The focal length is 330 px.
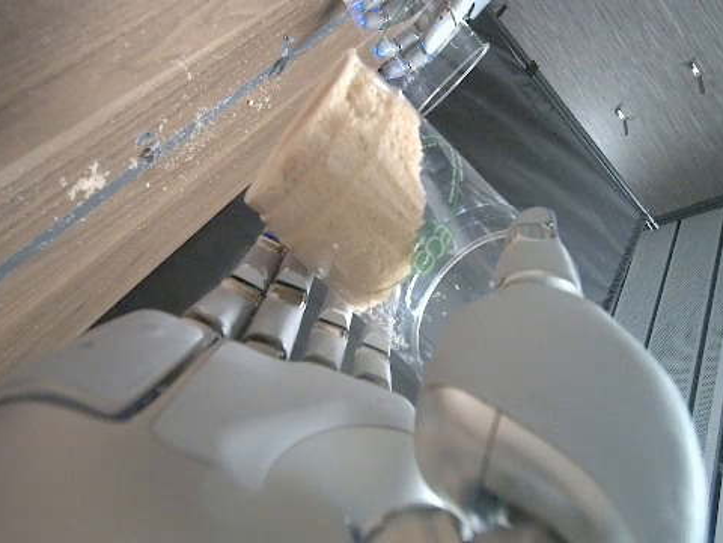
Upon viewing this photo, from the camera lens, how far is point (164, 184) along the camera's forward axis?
0.35 m

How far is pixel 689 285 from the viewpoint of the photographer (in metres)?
1.63

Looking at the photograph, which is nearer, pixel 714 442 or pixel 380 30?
pixel 380 30

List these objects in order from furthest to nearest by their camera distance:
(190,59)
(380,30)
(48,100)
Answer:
(380,30) > (190,59) > (48,100)

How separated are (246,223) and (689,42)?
2.08 meters

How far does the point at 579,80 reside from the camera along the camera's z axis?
71.73 inches

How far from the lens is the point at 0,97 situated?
0.527ft

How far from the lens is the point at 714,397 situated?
1.24m

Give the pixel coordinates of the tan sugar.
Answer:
[339,166]

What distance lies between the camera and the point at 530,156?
0.94 metres

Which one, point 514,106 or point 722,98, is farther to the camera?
point 722,98

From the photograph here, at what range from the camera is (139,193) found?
32.3 cm

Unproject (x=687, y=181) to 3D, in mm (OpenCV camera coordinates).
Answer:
(1774, -449, 1846)

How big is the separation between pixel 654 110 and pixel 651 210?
0.57m

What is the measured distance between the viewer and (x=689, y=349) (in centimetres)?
142.1

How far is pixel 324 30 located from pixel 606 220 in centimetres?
98.8

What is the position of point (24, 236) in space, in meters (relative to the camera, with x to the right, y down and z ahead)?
(-0.239, -0.023, 0.238)

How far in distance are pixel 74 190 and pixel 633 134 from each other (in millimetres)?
2395
